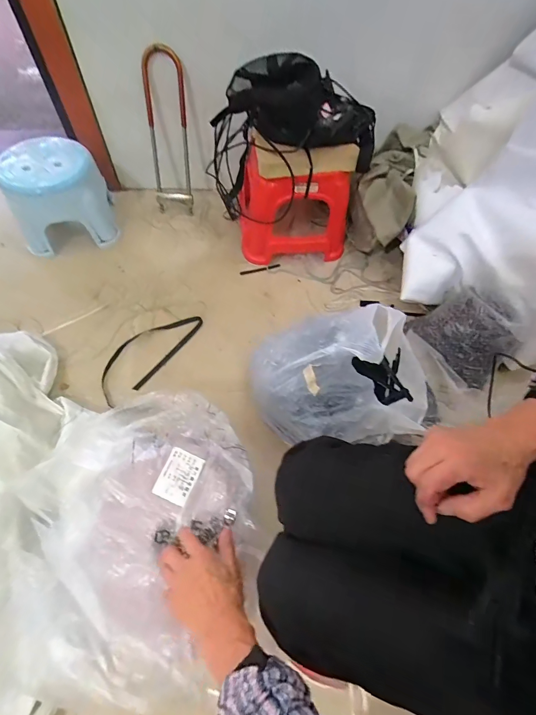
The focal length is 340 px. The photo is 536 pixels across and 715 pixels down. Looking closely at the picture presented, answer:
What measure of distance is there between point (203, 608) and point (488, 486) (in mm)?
321

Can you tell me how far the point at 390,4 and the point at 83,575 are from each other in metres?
0.919

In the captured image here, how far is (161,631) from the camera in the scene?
1.424 feet

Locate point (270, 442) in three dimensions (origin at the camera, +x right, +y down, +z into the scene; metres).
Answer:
(0.005, 0.185, 0.738)

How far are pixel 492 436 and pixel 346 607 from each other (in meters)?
0.216

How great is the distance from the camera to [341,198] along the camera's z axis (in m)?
0.922

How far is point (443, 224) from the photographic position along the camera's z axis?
0.969 m

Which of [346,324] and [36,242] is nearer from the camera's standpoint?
[346,324]

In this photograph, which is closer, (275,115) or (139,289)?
(275,115)

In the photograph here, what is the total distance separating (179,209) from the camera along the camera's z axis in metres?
1.102

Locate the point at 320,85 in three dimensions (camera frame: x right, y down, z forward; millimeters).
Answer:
(124, -641, 801)

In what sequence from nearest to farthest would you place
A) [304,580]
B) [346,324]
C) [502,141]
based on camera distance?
[304,580], [346,324], [502,141]

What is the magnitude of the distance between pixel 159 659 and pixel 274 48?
119.7 centimetres

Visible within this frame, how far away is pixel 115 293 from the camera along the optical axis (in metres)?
0.948

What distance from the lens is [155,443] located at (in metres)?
0.561

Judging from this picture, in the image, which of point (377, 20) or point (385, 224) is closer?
point (377, 20)

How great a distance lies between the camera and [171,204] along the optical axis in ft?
3.577

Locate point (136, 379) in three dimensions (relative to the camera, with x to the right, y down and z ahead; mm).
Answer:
(-315, 52, 812)

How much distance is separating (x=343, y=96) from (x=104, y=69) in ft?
1.965

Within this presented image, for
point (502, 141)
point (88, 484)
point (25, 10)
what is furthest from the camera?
point (502, 141)

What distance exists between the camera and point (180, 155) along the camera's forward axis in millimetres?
1072

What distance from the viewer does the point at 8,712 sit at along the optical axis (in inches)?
18.79

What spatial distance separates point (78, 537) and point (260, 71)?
3.204 feet
